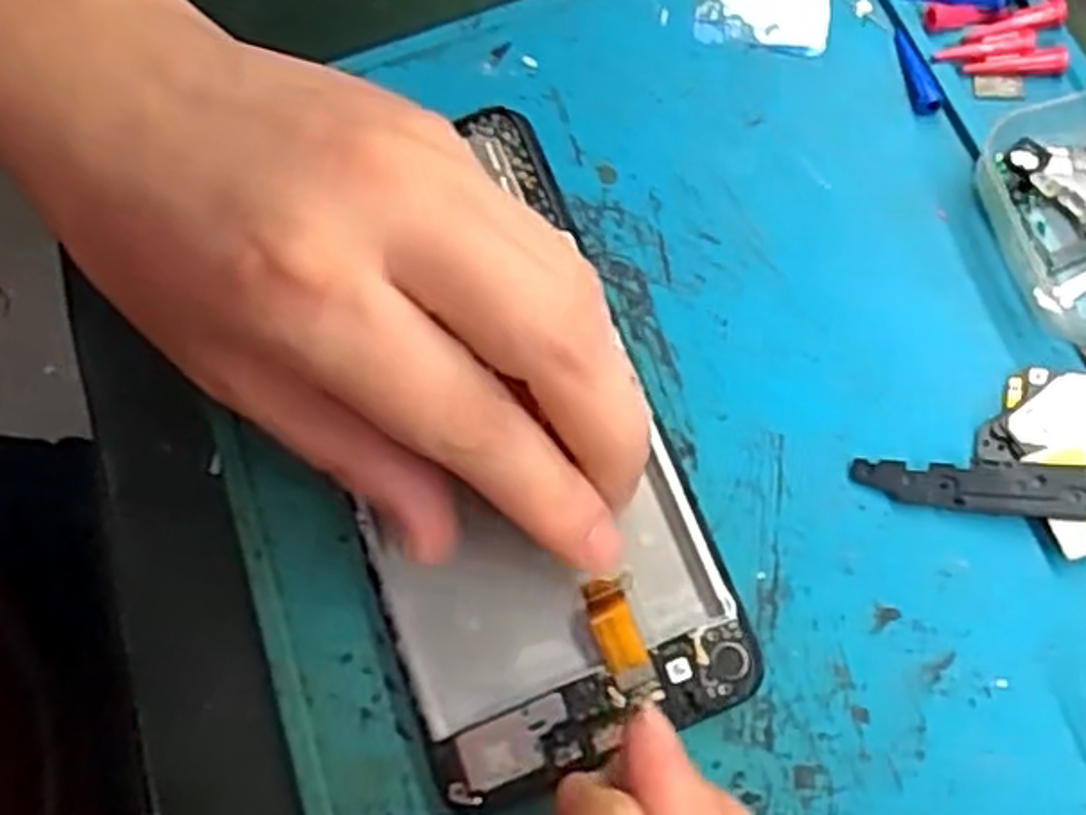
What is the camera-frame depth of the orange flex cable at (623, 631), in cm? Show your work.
Edge pixels: (601, 579), (645, 697)
Real span parallel to the image plane: about 2.8 cm
Apparent span = sqrt((645 - 601)^2 + (697 - 579)^2) = 126 px
Focal length: about 1060 px
Distance from the camera = focal length * real span / apparent span = 1060 * 2.8 / 126 = 23.6 cm
